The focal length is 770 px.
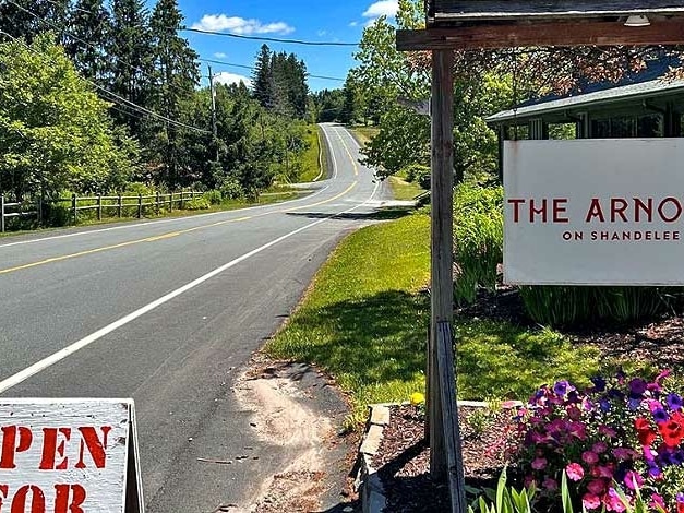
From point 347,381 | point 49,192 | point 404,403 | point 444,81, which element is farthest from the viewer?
point 49,192

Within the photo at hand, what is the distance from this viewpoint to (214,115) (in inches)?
2114

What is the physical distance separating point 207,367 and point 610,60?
413cm

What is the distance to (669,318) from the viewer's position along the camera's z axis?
6.83m

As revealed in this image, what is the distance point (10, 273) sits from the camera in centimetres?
1250

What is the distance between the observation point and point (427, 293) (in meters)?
9.36

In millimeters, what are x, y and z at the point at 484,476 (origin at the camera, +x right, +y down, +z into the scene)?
(677, 1041, 3634)

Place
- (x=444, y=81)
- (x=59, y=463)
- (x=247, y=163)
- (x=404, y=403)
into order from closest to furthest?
(x=59, y=463)
(x=444, y=81)
(x=404, y=403)
(x=247, y=163)

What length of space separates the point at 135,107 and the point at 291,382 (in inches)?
2247

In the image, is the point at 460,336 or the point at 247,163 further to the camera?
the point at 247,163

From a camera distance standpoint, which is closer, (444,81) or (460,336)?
(444,81)

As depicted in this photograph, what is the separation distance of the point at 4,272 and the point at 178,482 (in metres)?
9.66

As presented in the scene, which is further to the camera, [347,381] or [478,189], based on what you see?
[478,189]

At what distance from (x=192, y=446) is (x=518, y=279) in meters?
2.45

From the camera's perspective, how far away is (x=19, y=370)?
6.53m

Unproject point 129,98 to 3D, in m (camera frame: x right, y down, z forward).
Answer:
(-18.43, -13.66, 66.46)

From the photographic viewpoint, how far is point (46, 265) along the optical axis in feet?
44.4

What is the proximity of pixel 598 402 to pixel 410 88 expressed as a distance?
27330 millimetres

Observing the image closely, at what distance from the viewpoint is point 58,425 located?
2873 millimetres

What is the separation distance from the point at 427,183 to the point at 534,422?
32542 millimetres

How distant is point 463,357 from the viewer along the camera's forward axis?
6.25 m

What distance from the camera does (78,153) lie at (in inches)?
1134

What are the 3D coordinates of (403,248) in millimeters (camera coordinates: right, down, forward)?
(1163, -156, 14604)
